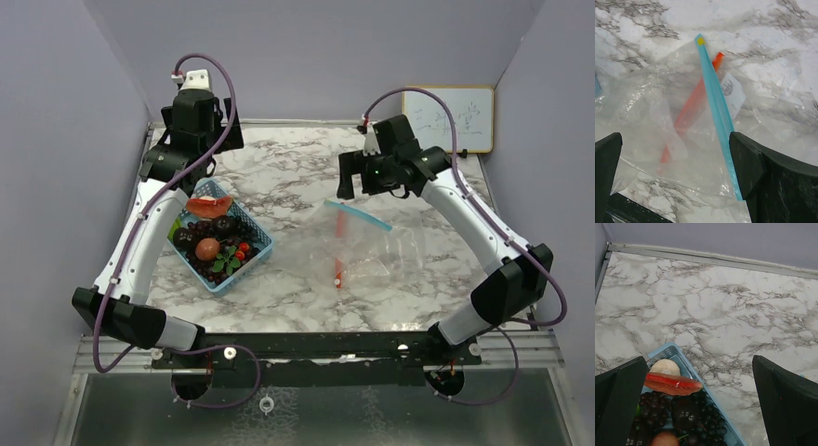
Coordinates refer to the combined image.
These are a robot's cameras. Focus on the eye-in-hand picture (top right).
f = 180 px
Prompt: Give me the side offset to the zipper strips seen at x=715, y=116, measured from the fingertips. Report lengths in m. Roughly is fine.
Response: Right: 0.05 m

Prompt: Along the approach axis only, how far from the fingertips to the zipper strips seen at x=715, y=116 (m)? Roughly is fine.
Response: 0.08 m

